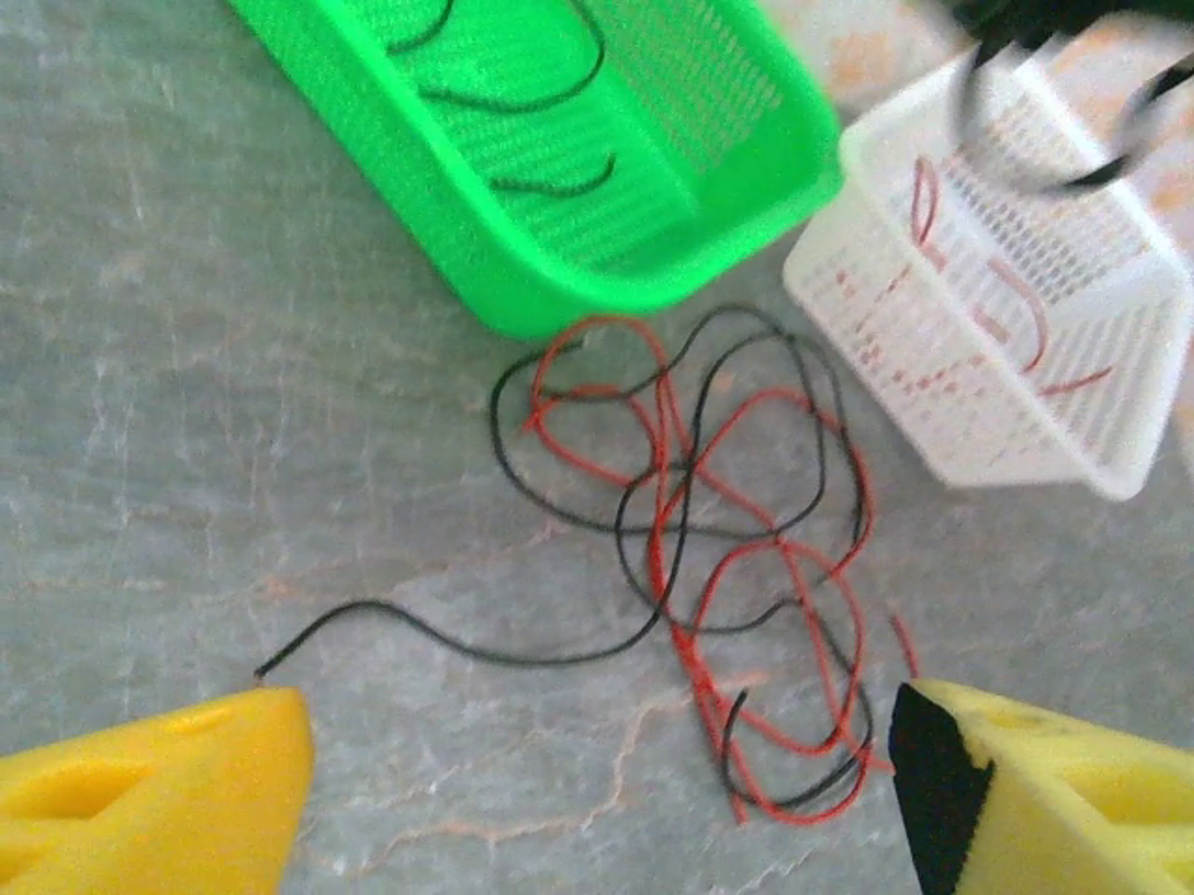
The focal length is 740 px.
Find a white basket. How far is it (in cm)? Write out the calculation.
Position in the image: (972, 373)
Edge pixels: (860, 118), (1147, 473)
Span in pixels = √((1147 - 860)² + (473 - 118)²) = 457 px
Actual span ≈ 26.5 cm
Distance from the camera = focal length · actual span / span in pixels = 740 · 26.5 / 457 = 42.9 cm
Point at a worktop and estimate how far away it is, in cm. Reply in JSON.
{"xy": [187, 373], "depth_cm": 29.3}
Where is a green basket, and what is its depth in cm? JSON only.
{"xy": [614, 282], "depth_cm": 28.8}
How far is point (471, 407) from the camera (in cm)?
34.9
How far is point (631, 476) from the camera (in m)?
0.378
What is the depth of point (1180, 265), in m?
0.588
